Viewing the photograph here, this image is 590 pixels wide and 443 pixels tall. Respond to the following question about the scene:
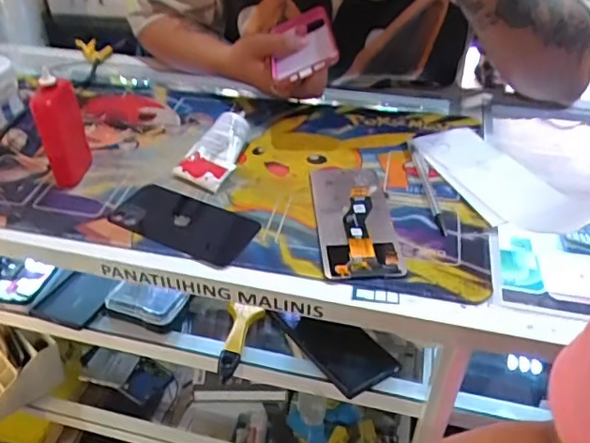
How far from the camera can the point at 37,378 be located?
0.819 meters

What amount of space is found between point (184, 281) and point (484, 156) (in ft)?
1.140

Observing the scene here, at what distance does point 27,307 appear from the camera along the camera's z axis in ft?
2.189

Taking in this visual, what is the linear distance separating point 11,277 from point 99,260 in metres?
0.298

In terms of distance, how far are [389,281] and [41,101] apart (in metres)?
0.350

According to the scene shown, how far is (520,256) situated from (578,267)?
6.9 centimetres

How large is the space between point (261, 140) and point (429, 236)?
0.213 meters

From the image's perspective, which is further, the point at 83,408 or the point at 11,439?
the point at 11,439

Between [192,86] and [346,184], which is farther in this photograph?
[192,86]

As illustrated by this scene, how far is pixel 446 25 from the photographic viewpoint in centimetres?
65.9

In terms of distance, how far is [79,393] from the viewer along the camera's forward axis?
89.8 centimetres

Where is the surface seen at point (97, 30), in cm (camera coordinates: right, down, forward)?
(-34.2, -33.0, 93.1)

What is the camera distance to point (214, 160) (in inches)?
21.91

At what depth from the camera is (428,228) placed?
0.506 metres

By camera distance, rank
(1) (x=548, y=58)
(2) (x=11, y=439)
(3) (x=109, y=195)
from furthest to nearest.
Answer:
(2) (x=11, y=439) > (1) (x=548, y=58) > (3) (x=109, y=195)

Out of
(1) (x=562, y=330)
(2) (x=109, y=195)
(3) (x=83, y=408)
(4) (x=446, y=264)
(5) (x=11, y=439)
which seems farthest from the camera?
(5) (x=11, y=439)

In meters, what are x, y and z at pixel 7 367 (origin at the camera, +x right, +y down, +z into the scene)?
(-0.444, 0.225, 0.822)

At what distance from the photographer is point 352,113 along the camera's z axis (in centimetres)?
65.3

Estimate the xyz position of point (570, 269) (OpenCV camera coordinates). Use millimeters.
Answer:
(351, 62, 710)

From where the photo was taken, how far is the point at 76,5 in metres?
0.925

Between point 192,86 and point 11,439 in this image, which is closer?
point 192,86

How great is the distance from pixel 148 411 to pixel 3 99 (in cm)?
51.7

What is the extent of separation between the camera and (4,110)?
60.8cm
